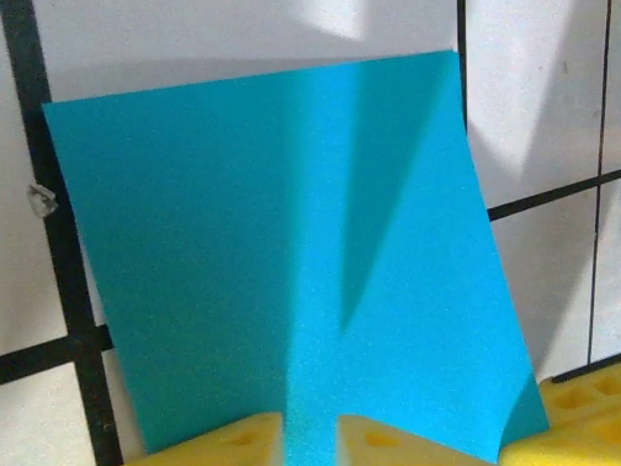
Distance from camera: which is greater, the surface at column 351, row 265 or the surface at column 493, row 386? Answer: It would be the surface at column 493, row 386.
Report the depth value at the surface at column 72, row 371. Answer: It's roughly 0.067 m from the lens.
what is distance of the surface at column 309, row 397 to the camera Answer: Approximately 0.096 m.
